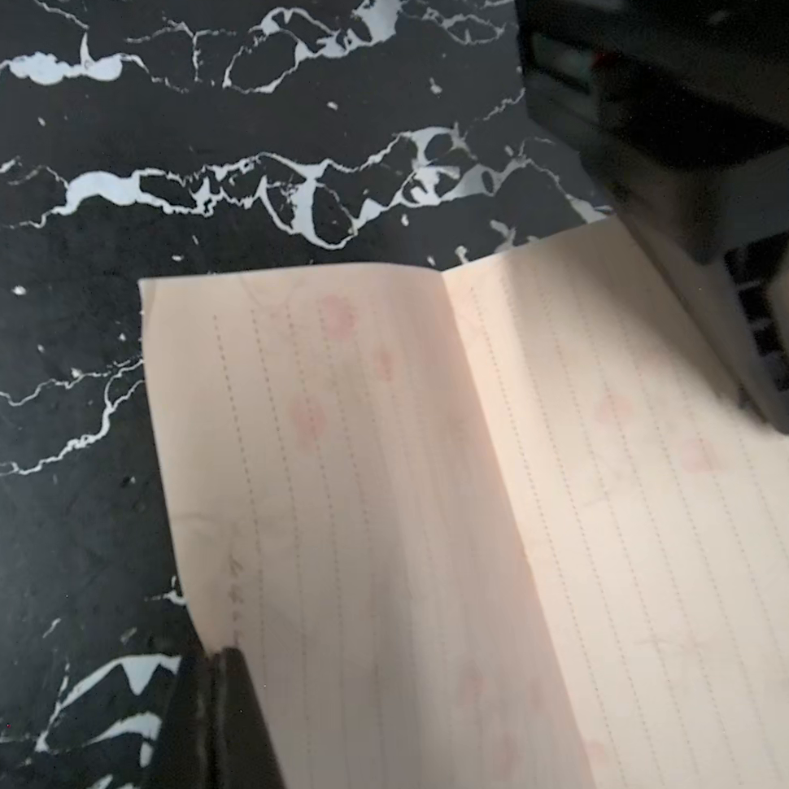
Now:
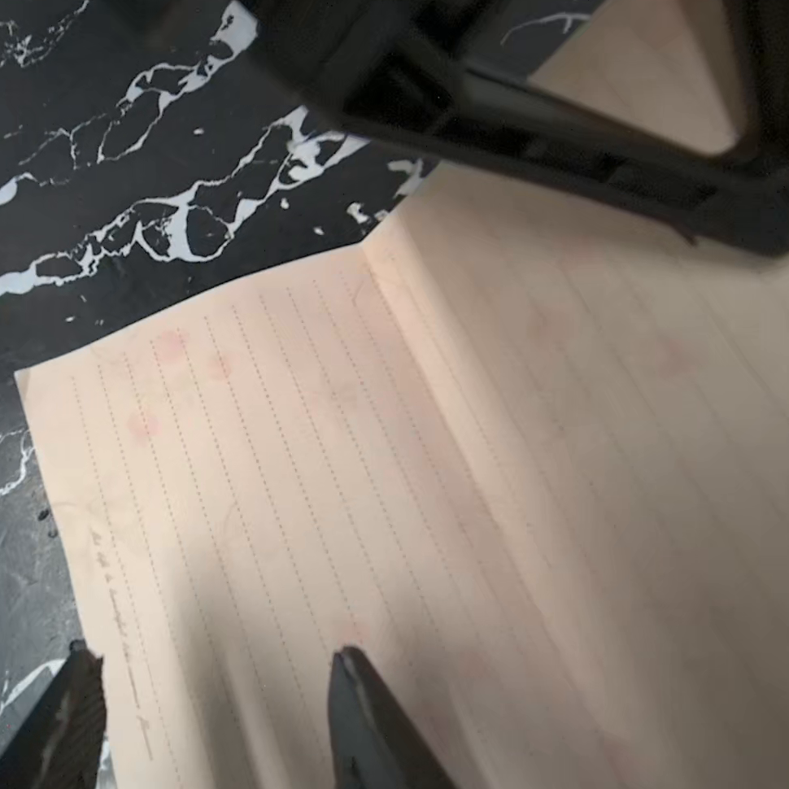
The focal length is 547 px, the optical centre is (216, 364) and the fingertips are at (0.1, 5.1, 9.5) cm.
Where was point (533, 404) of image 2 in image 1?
[585, 468]
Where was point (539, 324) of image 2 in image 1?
[606, 404]
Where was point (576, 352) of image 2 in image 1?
[631, 435]
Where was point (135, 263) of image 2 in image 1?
[256, 221]
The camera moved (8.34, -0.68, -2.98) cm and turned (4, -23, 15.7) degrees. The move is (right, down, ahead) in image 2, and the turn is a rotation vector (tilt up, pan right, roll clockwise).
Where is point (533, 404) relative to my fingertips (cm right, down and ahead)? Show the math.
Match in image 1: (585, 468)
Lens distortion: small
Corrected for the turn = (585, 468) rotated by (-4, 23, -15.7) degrees = (1101, 372)
Disparity in x = 1101 − 533 = 568 px
Pixels from centre = 1101 − 216 = 885 px
Depth = (focal length × move right − pixels from centre × move ahead) ÷ disparity = (547 × 8.34 − 885 × (-2.98)) ÷ 568 = (4561.98 − (-2637.3)) ÷ 568 = 7199.28 ÷ 568 = 12.7 cm
Right of the camera = (x − centre x) × depth ÷ focal length = (533 − 216) × 12.7 ÷ 547 = 7.4 cm
Down from the camera = (y − centre y) × depth ÷ focal length = (404 − 364) × 12.7 ÷ 547 = 0.9 cm
From the fingertips = (right, down, depth) − fingertips = (7.4, 0.9, 12.7) − (0.1, 5.1, 9.5) = (7.3, -4.2, 3.2) cm
Between the fingers? no
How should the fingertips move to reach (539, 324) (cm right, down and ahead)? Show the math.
Match in image 1: (606, 404)
Lens distortion: small
Corrected for the turn = (606, 404) rotated by (-4, 23, -15.7) degrees = (1106, 267)
Disparity in x = 1106 − 539 = 567 px
Pixels from centre = 1106 − 216 = 890 px
Depth = (focal length × move right − pixels from centre × move ahead) ÷ disparity = (547 × 8.34 − 890 × (-2.98)) ÷ 567 = (4561.98 − (-2652.2)) ÷ 567 = 7214.18 ÷ 567 = 12.7 cm
Right of the camera = (x − centre x) × depth ÷ focal length = (539 − 216) × 12.7 ÷ 547 = 7.5 cm
Down from the camera = (y − centre y) × depth ÷ focal length = (324 − 364) × 12.7 ÷ 547 = -0.9 cm
From the fingertips = (right, down, depth) − fingertips = (7.5, -0.9, 12.7) − (0.1, 5.1, 9.5) = (7.4, -6.0, 3.2) cm
Between the fingers? no
